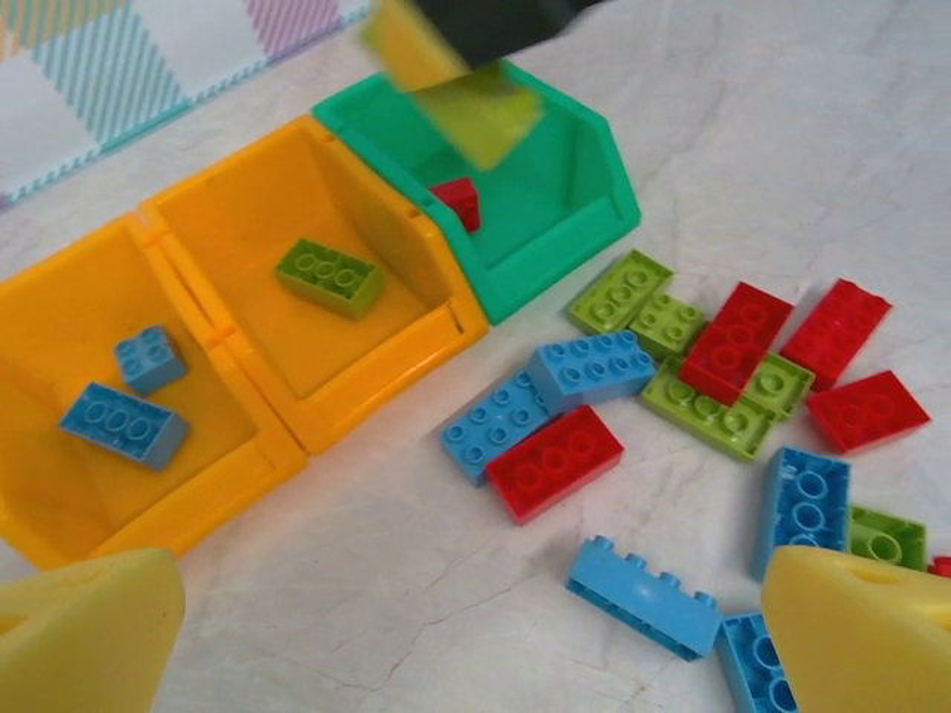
(1) If I put my fingers on the left side of the small blue lego at column 589, row 370, from the camera's view, are they between the small blue lego at column 589, row 370 and the lime green brick at column 324, row 275?
[A] no [B] yes
Solution: [B] yes
(2) If a robot asked for the item further left, in the camera's view, chose wrongly, which did it take, the small blue lego at column 589, row 370 or the lime green brick at column 324, row 275?
[A] the small blue lego [B] the lime green brick
Solution: [A] the small blue lego
